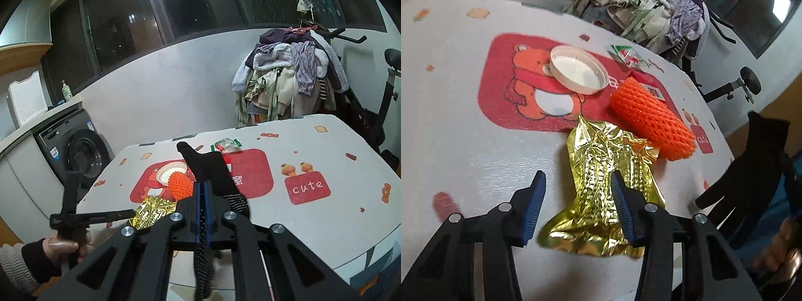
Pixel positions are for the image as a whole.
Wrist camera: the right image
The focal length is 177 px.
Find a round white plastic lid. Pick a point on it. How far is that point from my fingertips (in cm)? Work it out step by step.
Where the fingertips would meet: at (576, 174), depth: about 13.1 cm
Round white plastic lid: at (578, 70), depth: about 24.9 cm
Forward = object depth - fingertip depth = 24.9 - 13.1 = 11.8 cm
Right of the fingertips: about 0.3 cm
Down from the fingertips: about -12.0 cm
Distance = sqrt(forward^2 + right^2 + down^2) = sqrt(11.8^2 + 0.3^2 + (-12.0)^2) = 16.8 cm
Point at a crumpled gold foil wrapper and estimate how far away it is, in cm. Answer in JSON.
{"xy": [601, 190], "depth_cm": 13.2}
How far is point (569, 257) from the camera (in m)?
0.116
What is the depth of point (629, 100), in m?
0.199
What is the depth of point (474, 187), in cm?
11.4
